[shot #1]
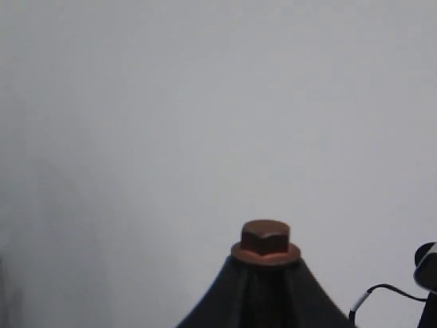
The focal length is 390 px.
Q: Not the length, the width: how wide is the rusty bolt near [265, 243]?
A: 1.4 cm
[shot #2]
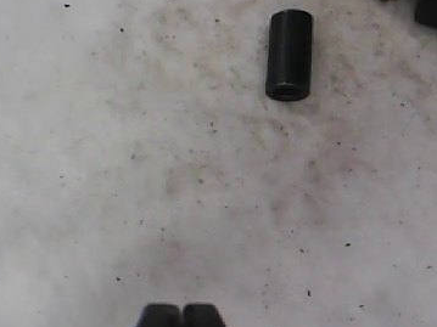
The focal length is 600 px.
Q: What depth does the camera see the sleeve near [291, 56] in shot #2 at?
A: 24.2 cm
